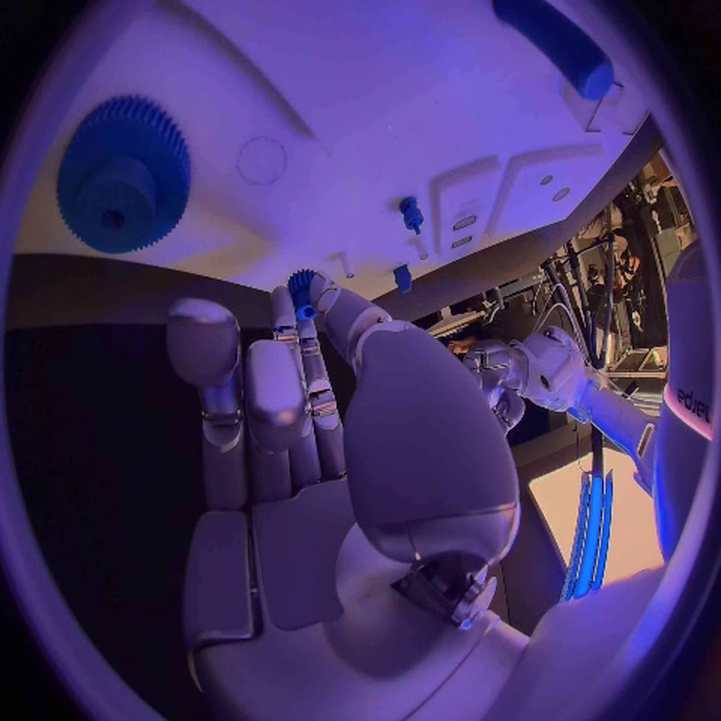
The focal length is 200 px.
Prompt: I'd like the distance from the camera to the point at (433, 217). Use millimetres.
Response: About 145 millimetres from the camera.

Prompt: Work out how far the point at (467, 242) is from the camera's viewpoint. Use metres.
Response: Roughly 0.192 metres.

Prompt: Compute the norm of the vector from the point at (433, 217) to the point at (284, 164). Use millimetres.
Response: Around 123 millimetres, point to point.

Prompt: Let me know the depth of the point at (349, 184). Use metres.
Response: It's roughly 0.097 metres from the lens.

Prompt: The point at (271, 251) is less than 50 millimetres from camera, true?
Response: Nope

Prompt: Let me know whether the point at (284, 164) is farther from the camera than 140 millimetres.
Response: Nope

